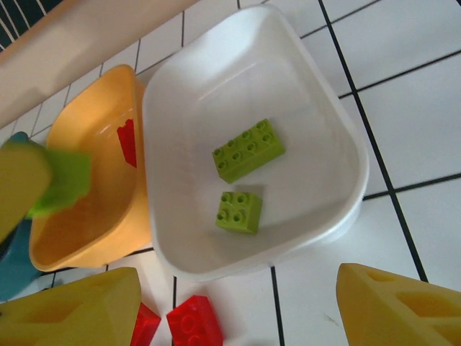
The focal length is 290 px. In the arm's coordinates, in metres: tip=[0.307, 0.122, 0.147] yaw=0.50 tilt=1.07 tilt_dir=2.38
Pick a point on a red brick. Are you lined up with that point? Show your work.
Red brick: at (127, 142)
Going straight down, the gripper lands at: (333, 311)
Gap right in the image ≈ -0.208 m
Gap up in the image ≈ 0.203 m
Image right, in the arm's axes = (cos(yaw), sin(yaw)) = (cos(0.50), sin(0.50)) = (0.878, 0.479)
Image up, in the arm's axes = (-sin(yaw), cos(yaw)) = (-0.479, 0.878)
Move = gap right × image right + gap up × image up = -0.208 × (0.878, 0.479) + 0.203 × (-0.479, 0.878) = (-0.280, 0.079) m
Target = tip + move = (0.307, 0.122) + (-0.280, 0.079) = (0.027, 0.201) m
Distance to move = √((-0.280)² + 0.079²) = 0.291 m
Lined up (within 0.02 m)? 0.291 ≥ 0.02, so no
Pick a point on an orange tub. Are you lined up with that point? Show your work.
Orange tub: at (106, 184)
Going straight down, the gripper lands at: (333, 311)
Gap right in the image ≈ -0.262 m
Gap up in the image ≈ 0.167 m
Image right, in the arm's axes = (cos(yaw), sin(yaw)) = (cos(0.50), sin(0.50)) = (0.878, 0.479)
Image up, in the arm's axes = (-sin(yaw), cos(yaw)) = (-0.479, 0.878)
Move = gap right × image right + gap up × image up = -0.262 × (0.878, 0.479) + 0.167 × (-0.479, 0.878) = (-0.310, 0.021) m
Target = tip + move = (0.307, 0.122) + (-0.310, 0.021) = (-0.003, 0.143) m
Distance to move = √((-0.310)² + 0.021²) = 0.311 m
Lined up (within 0.02 m)? 0.311 ≥ 0.02, so no
